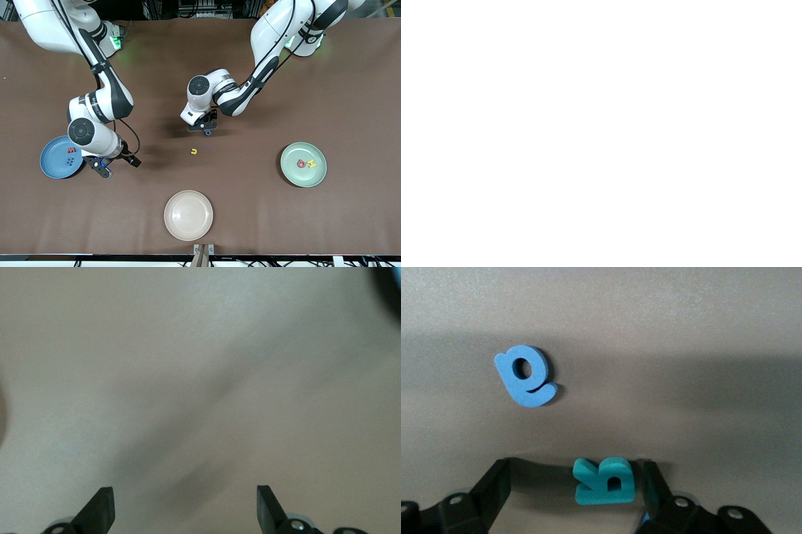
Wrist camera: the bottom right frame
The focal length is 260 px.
Input: The teal letter seen at column 606, row 481 within 6 centimeters of the fingers' ends? Answer yes or no.
Output: yes
Input: If you want to line up with the blue letter seen at column 526, row 375, is it a left or a right move?
Output: left
Input: Estimate the distance from the camera to the blue letter seen at column 526, row 375. Report lengths in cm.
Output: roughly 13.5 centimeters
Input: To aim at the blue letter seen at column 526, row 375, must I shift up or down in what my camera sees?
Output: up
